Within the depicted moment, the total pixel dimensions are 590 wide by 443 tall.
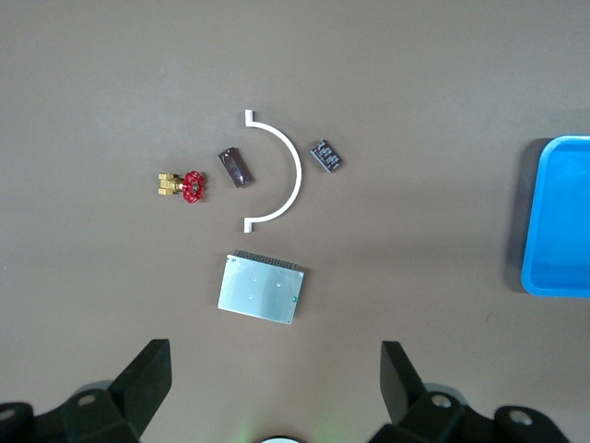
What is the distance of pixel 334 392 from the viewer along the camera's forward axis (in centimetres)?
67.8

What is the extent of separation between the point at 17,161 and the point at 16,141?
0.106ft

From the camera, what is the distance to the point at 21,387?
695 millimetres

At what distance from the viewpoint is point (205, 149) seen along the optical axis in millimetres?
594

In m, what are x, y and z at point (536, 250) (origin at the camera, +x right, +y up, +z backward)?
(0.409, -0.043, -0.608)

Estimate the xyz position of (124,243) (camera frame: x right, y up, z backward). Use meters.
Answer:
(-0.307, -0.032, -0.631)

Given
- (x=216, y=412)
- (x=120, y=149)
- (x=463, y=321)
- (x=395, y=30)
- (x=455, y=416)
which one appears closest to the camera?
(x=455, y=416)

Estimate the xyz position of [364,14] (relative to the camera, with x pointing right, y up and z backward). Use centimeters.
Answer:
(10.2, 32.4, -54.4)

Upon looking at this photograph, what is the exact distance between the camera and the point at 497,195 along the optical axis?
1.950 feet

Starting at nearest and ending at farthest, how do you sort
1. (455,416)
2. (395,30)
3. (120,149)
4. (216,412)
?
(455,416) < (395,30) < (120,149) < (216,412)

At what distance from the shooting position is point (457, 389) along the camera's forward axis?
0.668m

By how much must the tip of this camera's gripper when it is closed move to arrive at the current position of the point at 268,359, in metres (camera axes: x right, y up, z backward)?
(-0.044, -0.189, -0.504)

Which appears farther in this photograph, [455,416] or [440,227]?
[440,227]

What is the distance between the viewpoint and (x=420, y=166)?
0.589 m

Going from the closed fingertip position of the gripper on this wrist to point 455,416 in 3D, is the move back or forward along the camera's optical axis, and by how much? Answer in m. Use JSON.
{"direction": "back", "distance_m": 0.067}

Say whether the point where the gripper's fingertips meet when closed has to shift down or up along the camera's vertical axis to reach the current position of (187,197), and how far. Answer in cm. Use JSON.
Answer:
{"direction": "up", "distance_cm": 10.6}

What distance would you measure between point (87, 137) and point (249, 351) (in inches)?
18.47

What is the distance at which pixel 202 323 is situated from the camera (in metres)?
0.658

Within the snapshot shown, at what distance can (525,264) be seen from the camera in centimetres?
58.4

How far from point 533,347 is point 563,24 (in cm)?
53.9

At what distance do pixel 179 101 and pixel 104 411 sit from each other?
22.05 inches

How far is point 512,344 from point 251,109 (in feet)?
2.044

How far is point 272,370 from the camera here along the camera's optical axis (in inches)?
26.49

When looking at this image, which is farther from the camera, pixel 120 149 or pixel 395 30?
pixel 120 149

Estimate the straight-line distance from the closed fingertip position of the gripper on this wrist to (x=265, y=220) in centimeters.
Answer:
43.7

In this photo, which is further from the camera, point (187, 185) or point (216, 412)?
point (216, 412)

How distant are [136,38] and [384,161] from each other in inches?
17.41
